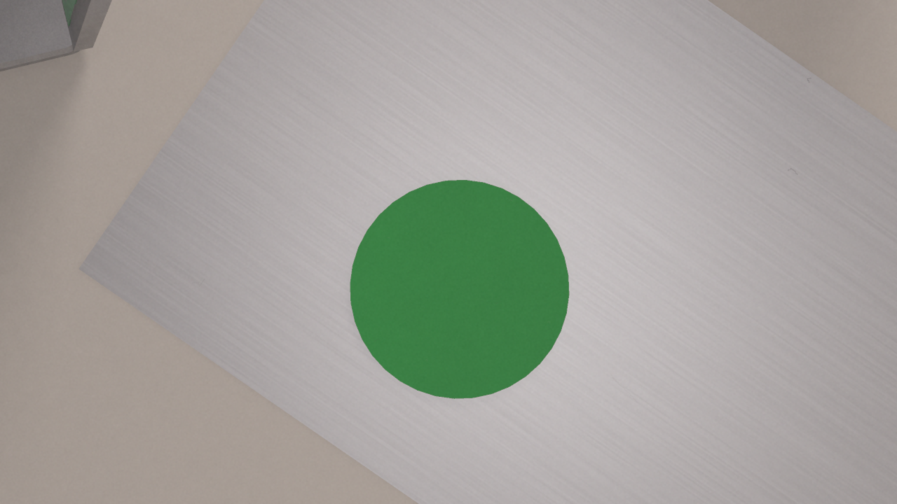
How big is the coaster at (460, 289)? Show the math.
Actual size ≈ 9.0 cm
Edges: (350, 289), (568, 289)
Apparent size = 568 - 350 = 218 px
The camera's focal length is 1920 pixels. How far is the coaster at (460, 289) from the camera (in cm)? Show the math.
Distance from the camera = focal length * actual size / apparent size = 1920 * 9.0 / 218 = 79.3 cm
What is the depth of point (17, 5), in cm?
78.1
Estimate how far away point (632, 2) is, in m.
0.792
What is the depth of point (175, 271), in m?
0.794
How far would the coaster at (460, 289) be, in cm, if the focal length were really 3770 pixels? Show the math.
Distance from the camera = focal length * actual size / apparent size = 3770 * 9.0 / 218 = 155.6 cm
